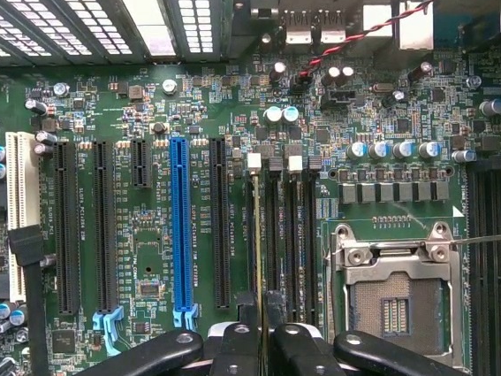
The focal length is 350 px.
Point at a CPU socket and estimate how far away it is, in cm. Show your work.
Location: (393, 302)
Edges: (327, 296), (460, 294)
Size in the image = sqrt((460 - 327)**2 + (296 - 294)**2) = 133 px
True size ~ 7.6 cm
Depth = focal length * true size / size in the image = 350 * 7.6 / 133 = 20.0 cm
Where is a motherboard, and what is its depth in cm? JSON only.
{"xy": [130, 111], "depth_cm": 18.9}
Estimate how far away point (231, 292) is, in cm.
18.9
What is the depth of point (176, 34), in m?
0.16
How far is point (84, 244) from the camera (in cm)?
18.8
